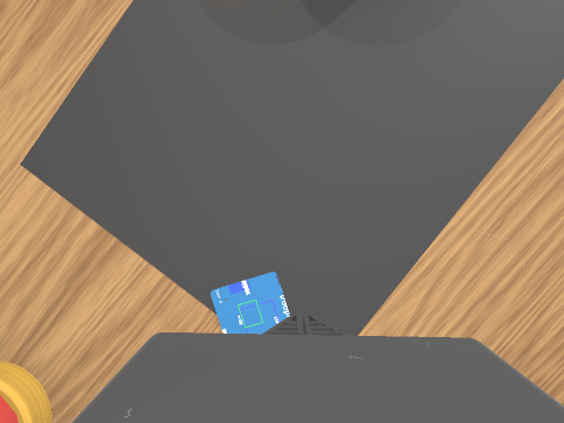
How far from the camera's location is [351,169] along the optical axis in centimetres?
22.4

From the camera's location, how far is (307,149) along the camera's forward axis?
0.737ft

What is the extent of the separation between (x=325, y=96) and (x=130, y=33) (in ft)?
0.511

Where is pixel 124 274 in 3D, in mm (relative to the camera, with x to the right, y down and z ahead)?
(-124, 50, 233)

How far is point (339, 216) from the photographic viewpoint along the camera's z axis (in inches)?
8.88

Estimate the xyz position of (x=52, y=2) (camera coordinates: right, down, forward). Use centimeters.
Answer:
(-17.6, -16.0, 22.7)

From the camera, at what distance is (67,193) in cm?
23.1

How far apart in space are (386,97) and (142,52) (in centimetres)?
18.8

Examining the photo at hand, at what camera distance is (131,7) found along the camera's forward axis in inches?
8.86

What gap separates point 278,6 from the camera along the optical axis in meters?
0.222

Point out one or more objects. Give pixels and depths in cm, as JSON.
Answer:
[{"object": "card", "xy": [250, 304], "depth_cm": 22.9}]

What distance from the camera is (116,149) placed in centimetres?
22.9

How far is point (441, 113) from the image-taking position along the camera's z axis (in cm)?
22.1

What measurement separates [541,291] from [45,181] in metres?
0.387

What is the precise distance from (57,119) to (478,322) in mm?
358
